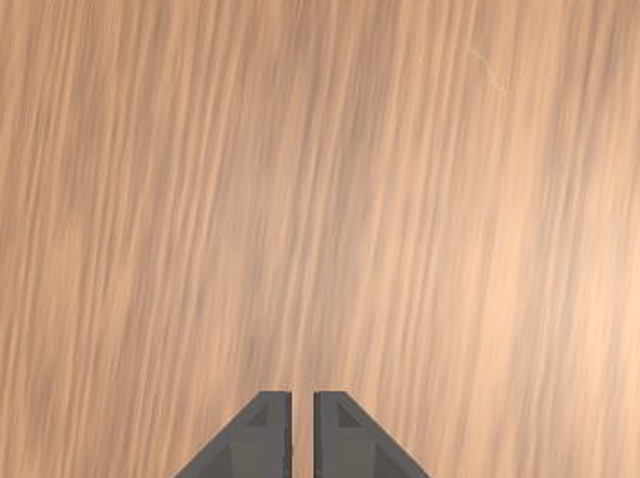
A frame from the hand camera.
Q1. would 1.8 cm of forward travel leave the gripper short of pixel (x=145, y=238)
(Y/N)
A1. Y.

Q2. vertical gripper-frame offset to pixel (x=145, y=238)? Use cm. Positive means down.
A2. -2

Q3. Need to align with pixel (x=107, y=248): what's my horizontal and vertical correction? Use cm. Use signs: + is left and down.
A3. (5, -2)

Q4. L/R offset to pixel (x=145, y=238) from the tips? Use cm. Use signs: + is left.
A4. 4

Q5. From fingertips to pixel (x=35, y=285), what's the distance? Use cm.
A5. 7

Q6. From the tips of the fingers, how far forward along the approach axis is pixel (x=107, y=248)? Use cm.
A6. 4

